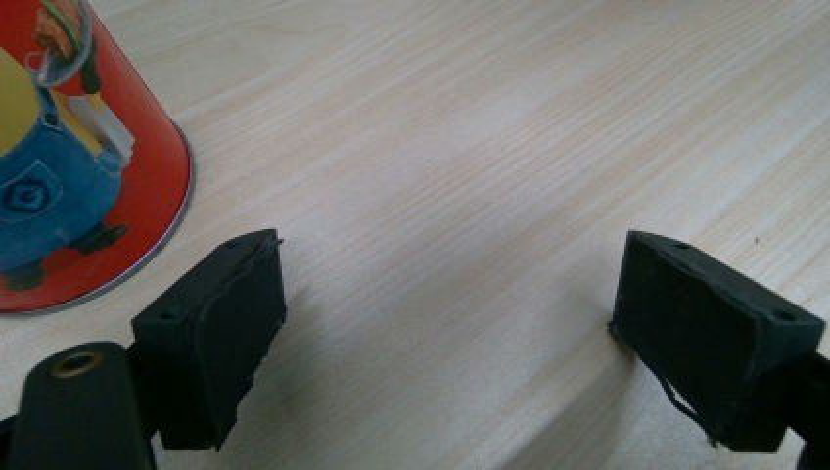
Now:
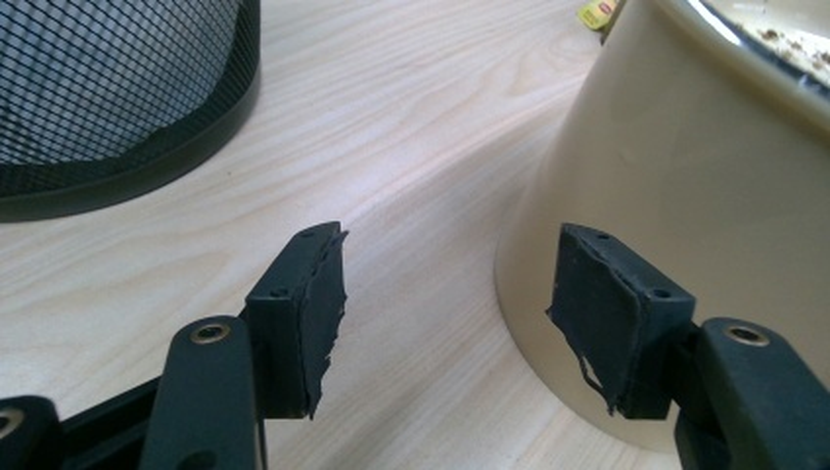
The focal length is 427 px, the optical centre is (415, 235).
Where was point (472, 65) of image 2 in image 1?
out of view
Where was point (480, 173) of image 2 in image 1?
out of view
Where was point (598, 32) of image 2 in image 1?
out of view
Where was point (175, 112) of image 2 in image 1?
out of view
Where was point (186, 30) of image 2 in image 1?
out of view
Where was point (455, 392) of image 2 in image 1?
[789, 27]
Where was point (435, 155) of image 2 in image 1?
out of view
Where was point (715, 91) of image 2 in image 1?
out of view
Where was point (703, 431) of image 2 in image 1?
on the gripper
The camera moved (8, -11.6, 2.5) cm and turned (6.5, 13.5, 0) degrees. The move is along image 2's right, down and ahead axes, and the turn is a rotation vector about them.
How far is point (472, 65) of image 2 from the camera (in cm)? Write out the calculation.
Same point in image 1: out of view, so can't triangulate
Depth by eye ~ 29.0 cm
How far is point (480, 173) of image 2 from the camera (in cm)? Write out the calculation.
Same point in image 1: out of view, so can't triangulate
Depth by eye ~ 23.2 cm
